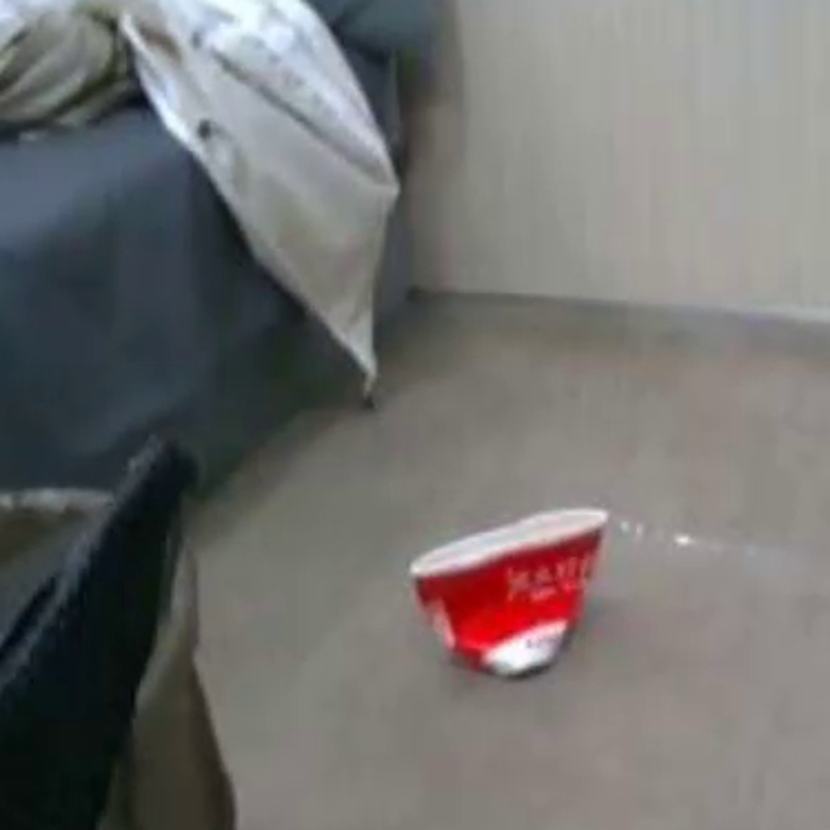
how long is the crushed red cup actually, not in the image
In mm, please.

approximately 132 millimetres

Find the depth of the crushed red cup. In mm, please.

approximately 854 millimetres

